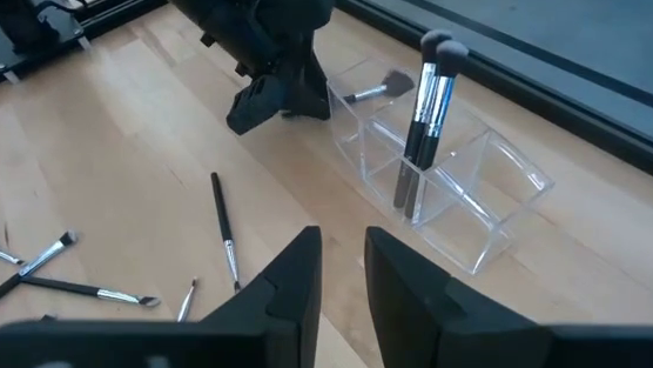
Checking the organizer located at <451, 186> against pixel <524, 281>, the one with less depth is pixel <524, 281>.
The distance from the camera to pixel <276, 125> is 16.3 in.
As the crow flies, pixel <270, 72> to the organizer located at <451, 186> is 7.5 in.
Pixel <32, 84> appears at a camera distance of 20.1 in.
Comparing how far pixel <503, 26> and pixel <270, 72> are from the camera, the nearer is pixel <270, 72>.
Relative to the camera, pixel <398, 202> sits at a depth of 13.1 in.
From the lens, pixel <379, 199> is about 13.4 in away.
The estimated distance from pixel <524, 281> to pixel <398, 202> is 4.3 in.
